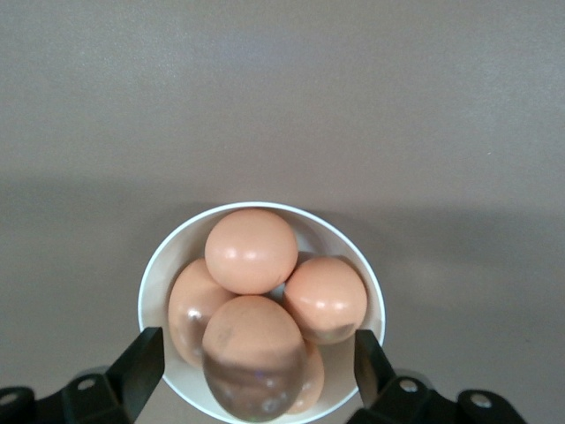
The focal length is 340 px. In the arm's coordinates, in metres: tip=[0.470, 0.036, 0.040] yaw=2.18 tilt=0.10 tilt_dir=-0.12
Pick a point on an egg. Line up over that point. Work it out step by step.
Egg: at (254, 354)
Where the gripper would land: (262, 337)
Gap right in the image ≈ 0.000 m
Gap up in the image ≈ 0.009 m (as if seen from straight overhead; perspective puts the point's pixel below the landing spot)
Image right, in the arm's axes = (cos(yaw), sin(yaw)) = (cos(2.18), sin(2.18)) = (-0.572, 0.820)
Image up, in the arm's axes = (-sin(yaw), cos(yaw)) = (-0.820, -0.572)
Move = gap right * image right + gap up * image up = 0.000 * (-0.572, 0.820) + 0.009 * (-0.820, -0.572) = (-0.007, -0.005) m
Goal = tip + move = (0.470, 0.036) + (-0.007, -0.005) = (0.463, 0.031) m
Distance to move = sqrt((-0.007)^2 + (-0.005)^2) = 0.009 m
Lined up already (within 0.02 m)? 0.009 < 0.02, so yes
